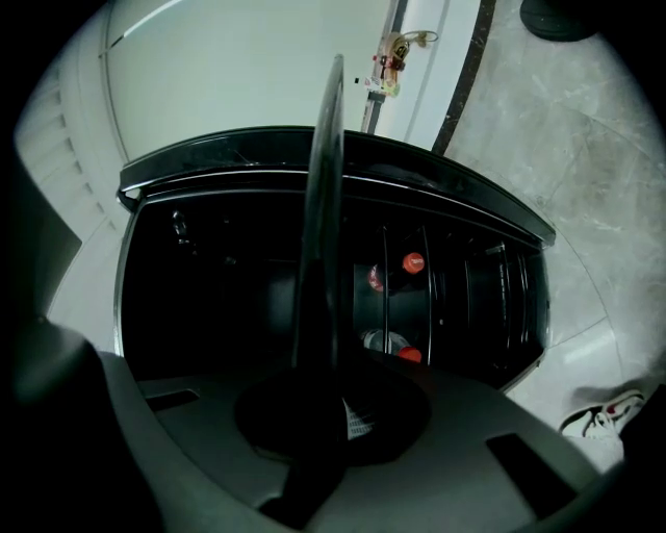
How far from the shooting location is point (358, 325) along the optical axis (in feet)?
1.427

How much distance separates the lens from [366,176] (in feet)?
0.544

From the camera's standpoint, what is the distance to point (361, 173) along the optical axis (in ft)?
0.536

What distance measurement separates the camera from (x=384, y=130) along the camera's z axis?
2.881ft

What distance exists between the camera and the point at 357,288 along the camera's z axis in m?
0.452

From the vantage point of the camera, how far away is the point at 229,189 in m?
0.175

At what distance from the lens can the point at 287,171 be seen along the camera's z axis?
0.562 feet

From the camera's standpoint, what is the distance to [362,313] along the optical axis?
44.0 cm

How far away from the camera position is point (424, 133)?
730 mm
